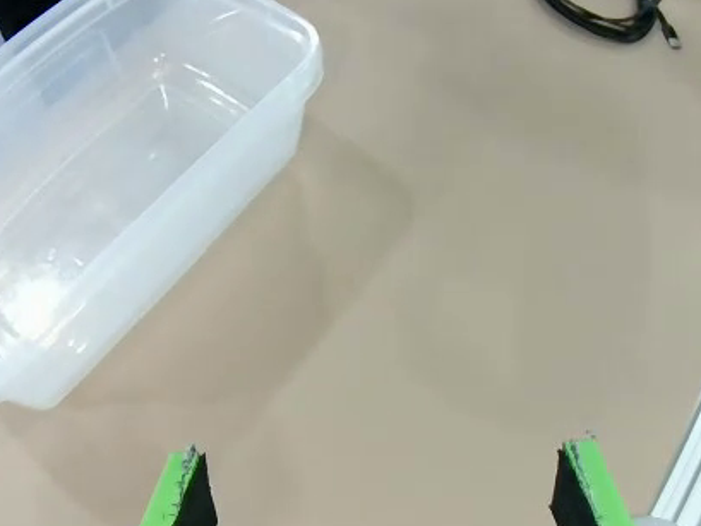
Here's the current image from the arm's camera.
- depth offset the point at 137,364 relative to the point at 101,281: 0.093 m
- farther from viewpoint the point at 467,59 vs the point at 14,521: The point at 467,59
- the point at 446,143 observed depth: 0.513 m
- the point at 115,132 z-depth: 0.490 m
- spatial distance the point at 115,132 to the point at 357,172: 0.206 m
